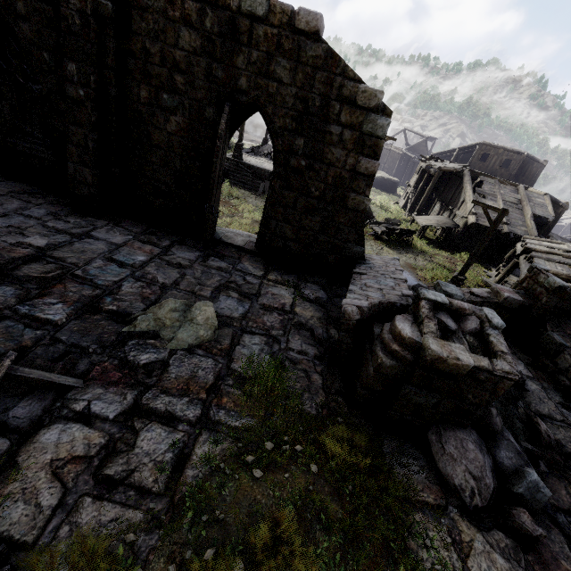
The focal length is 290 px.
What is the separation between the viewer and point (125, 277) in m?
6.39

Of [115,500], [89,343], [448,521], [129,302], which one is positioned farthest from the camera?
[129,302]

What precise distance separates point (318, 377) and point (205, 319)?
2.44 metres

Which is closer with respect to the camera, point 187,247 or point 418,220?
point 187,247

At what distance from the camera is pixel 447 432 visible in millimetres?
4656

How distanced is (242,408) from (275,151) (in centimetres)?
656

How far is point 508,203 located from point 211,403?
28.3 metres

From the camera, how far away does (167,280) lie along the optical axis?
6.75m

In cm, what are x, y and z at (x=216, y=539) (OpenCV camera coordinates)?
(-74, 273, 307)

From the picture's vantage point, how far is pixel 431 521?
388cm

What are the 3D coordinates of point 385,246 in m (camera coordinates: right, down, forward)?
(6.82, -2.64, 19.39)

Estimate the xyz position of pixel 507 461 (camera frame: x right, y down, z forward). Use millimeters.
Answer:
(3601, 2862, 4637)

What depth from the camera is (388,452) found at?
14.8 ft

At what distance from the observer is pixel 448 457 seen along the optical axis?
4.46m

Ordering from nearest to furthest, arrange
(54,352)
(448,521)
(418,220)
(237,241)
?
1. (448,521)
2. (54,352)
3. (237,241)
4. (418,220)

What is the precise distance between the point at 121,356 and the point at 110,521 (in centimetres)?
230

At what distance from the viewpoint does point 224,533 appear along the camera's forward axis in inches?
123

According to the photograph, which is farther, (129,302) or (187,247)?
(187,247)

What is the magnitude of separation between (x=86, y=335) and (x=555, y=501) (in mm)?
8194

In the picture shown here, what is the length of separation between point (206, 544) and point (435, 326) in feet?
13.5

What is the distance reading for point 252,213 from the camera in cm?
1789

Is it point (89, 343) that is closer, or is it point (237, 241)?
point (89, 343)

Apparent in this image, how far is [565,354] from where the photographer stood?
24.5 feet
